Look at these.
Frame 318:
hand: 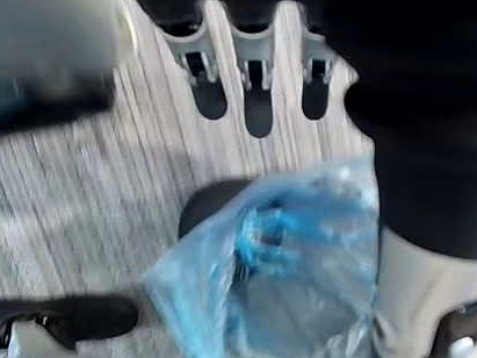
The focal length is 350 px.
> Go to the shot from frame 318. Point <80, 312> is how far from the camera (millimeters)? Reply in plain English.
I'd say 539mm.
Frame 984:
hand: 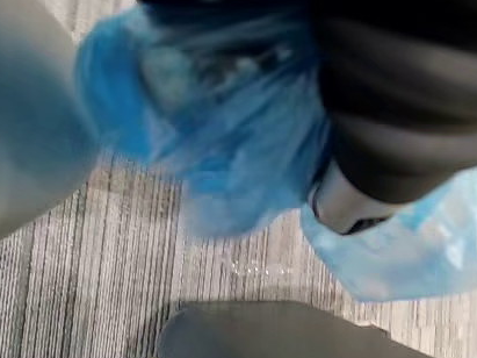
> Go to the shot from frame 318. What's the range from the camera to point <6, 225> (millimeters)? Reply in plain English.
511mm, roughly.
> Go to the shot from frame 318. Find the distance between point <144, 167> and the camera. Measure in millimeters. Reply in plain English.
Roughly 547mm.
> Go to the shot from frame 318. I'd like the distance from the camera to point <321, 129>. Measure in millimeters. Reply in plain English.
It's roughly 629mm from the lens.
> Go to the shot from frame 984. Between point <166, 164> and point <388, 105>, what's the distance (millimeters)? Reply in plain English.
Estimated: 97mm.
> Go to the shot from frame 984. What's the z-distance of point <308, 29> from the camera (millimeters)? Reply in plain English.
Depth: 82mm.
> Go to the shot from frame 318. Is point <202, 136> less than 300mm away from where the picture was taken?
No.
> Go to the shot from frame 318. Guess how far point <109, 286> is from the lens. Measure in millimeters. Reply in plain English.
About 555mm from the camera.
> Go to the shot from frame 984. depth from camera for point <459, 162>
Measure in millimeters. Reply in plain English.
That's 61mm.
